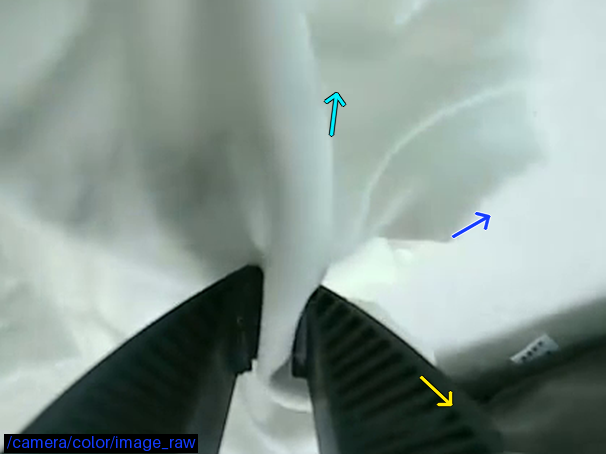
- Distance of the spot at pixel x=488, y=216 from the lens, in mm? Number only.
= 180
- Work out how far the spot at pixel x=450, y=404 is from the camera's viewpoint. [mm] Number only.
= 94
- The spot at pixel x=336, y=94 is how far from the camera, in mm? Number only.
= 161
